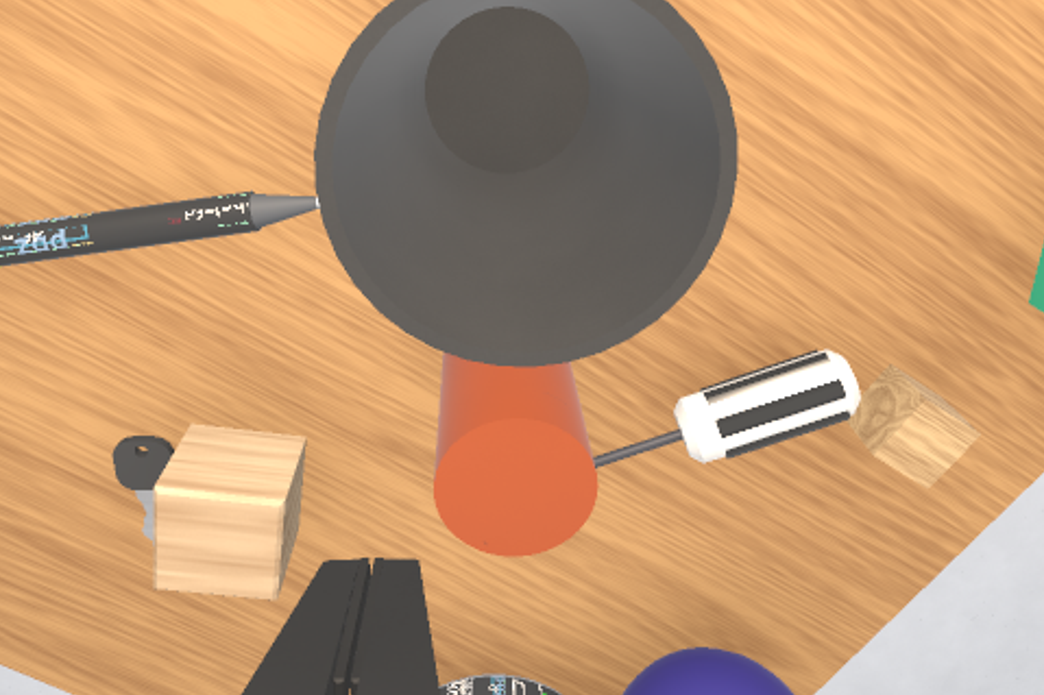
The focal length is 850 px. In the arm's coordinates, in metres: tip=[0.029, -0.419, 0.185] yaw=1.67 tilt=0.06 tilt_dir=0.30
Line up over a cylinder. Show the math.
Cylinder: at (513, 456)
Going straight down, the gripper lands at: (418, 282)
Error right in the image ≈ 0.026 m
Error up in the image ≈ -0.016 m
Image right, in the arm's axes = (cos(yaw), sin(yaw)) = (cos(1.67), sin(1.67)) = (-0.099, 0.995)
Image up, in the arm's axes = (-sin(yaw), cos(yaw)) = (-0.995, -0.099)
Move = error right × image right + error up × image up = 0.026 × (-0.099, 0.995) + (-0.016) × (-0.995, -0.099) = (0.013, 0.027) m
New position = tip + move = (0.029, -0.419) + (0.013, 0.027) = (0.042, -0.392) m
Distance to move = √(0.013² + 0.027²) = 0.030 m
Lined up before the move (within 0.02 m)? 0.030 ≥ 0.02, so no
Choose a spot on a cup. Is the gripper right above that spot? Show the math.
Cup: at (526, 160)
Going straight down, the gripper lands at: (418, 282)
Error right in the image ≈ 0.032 m
Error up in the image ≈ 0.038 m
Image right, in the arm's axes = (cos(yaw), sin(yaw)) = (cos(1.67), sin(1.67)) = (-0.099, 0.995)
Image up, in the arm's axes = (-sin(yaw), cos(yaw)) = (-0.995, -0.099)
Move = error right × image right + error up × image up = 0.032 × (-0.099, 0.995) + 0.038 × (-0.995, -0.099) = (-0.041, 0.028) m
New position = tip + move = (0.029, -0.419) + (-0.041, 0.028) = (-0.012, -0.391) m
Distance to move = √((-0.041)² + 0.028²) = 0.050 m
Lined up (within 0.02 m)? 0.050 ≥ 0.02, so no
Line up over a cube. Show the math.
Cube: at (912, 428)
Going straight down, the gripper lands at: (418, 282)
Error right in the image ≈ 0.145 m
Error up in the image ≈ -0.039 m
Image right, in the arm's axes = (cos(yaw), sin(yaw)) = (cos(1.67), sin(1.67)) = (-0.099, 0.995)
Image up, in the arm's axes = (-sin(yaw), cos(yaw)) = (-0.995, -0.099)
Move = error right × image right + error up × image up = 0.145 × (-0.099, 0.995) + (-0.039) × (-0.995, -0.099) = (0.024, 0.148) m
New position = tip + move = (0.029, -0.419) + (0.024, 0.148) = (0.053, -0.271) m
Distance to move = √(0.024² + 0.148²) = 0.150 m
Lined up before the move (within 0.02 m)? 0.150 ≥ 0.02, so no
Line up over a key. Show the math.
Key: at (142, 471)
Going straight down, the gripper lands at: (418, 282)
Error right in the image ≈ -0.089 m
Error up in the image ≈ -0.062 m
Image right, in the arm's axes = (cos(yaw), sin(yaw)) = (cos(1.67), sin(1.67)) = (-0.099, 0.995)
Image up, in the arm's axes = (-sin(yaw), cos(yaw)) = (-0.995, -0.099)
Move = error right × image right + error up × image up = -0.089 × (-0.099, 0.995) + (-0.062) × (-0.995, -0.099) = (0.071, -0.082) m
New position = tip + move = (0.029, -0.419) + (0.071, -0.082) = (0.100, -0.501) m
Distance to move = √(0.071² + (-0.082)²) = 0.108 m
Lined up before the move (within 0.02 m)? 0.108 ≥ 0.02, so no
